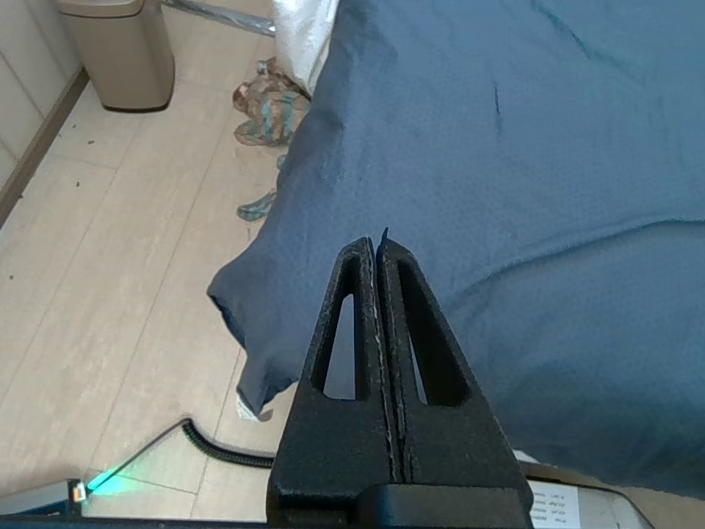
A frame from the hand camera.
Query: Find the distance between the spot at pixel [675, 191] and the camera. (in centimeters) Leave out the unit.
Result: 48.6
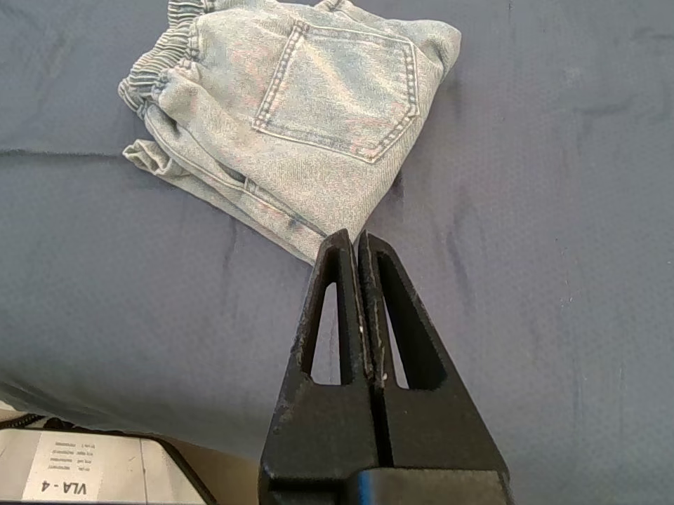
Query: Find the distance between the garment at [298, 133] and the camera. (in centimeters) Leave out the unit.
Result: 38.6
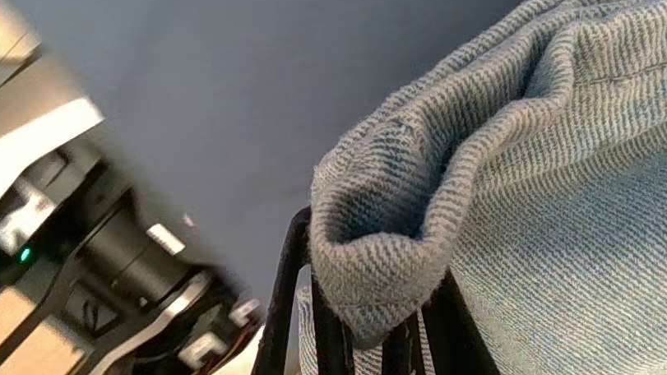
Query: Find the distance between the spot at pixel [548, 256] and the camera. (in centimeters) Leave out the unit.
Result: 14.4
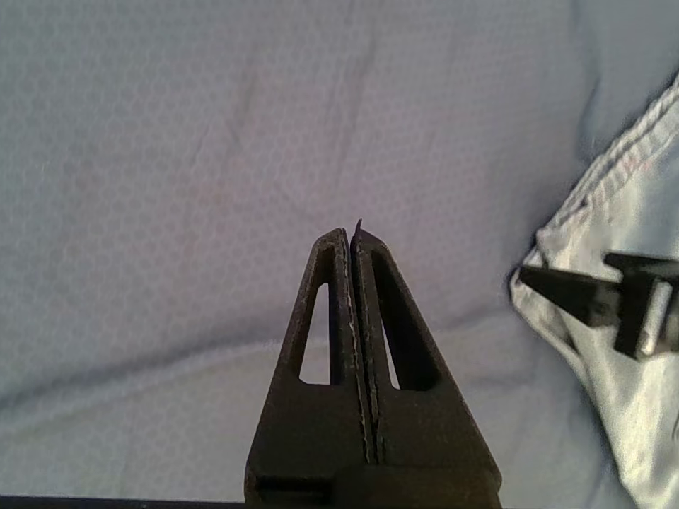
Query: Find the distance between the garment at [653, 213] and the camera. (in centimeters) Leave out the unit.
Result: 36.6
